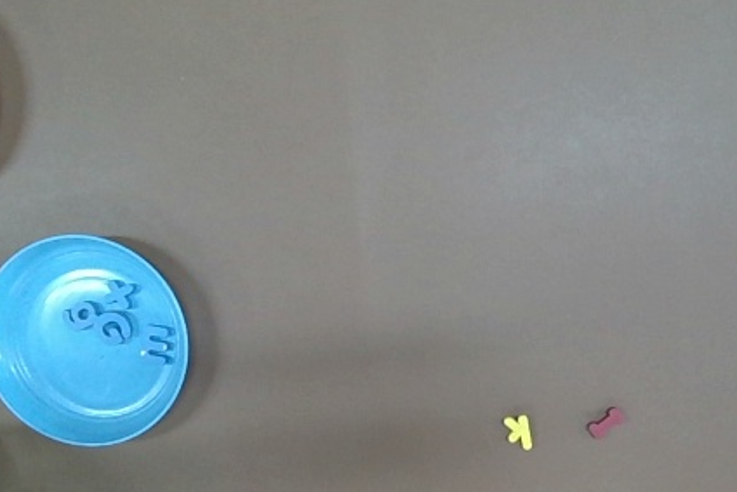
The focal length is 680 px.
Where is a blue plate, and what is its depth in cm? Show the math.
Position in the image: (82, 334)
Opposite edges: (6, 262), (161, 417)
Size in pixels = √((161 - 6)² + (417 - 262)²) = 219 px
Physical size ≈ 19.7 cm
Depth = focal length · physical size / size in pixels = 680 · 19.7 / 219 = 61.2 cm
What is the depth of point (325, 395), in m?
0.643
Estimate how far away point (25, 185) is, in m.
0.623
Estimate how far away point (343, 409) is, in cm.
64.4
